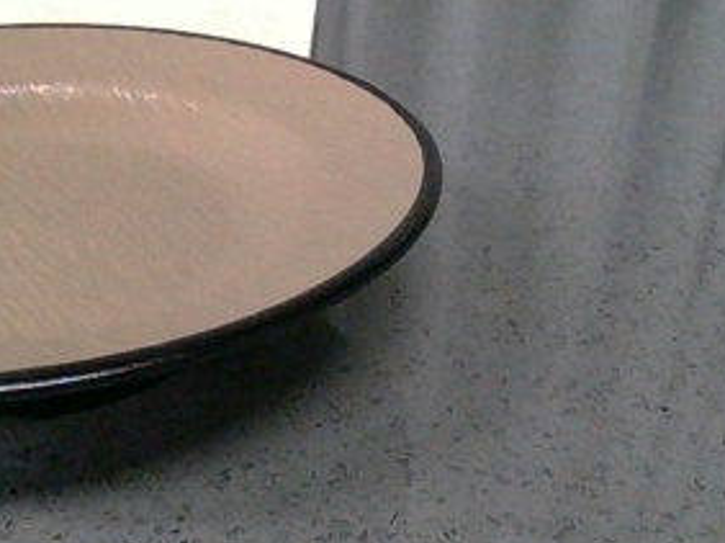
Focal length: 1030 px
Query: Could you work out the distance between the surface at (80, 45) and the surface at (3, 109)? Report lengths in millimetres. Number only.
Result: 35
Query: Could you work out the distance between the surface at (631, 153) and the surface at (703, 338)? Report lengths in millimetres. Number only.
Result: 147
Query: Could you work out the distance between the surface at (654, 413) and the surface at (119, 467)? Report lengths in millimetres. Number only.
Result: 131
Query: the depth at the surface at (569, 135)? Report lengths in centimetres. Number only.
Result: 43.7
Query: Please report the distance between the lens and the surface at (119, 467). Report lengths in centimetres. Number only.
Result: 22.3
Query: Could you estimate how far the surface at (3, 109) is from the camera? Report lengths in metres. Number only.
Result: 0.331
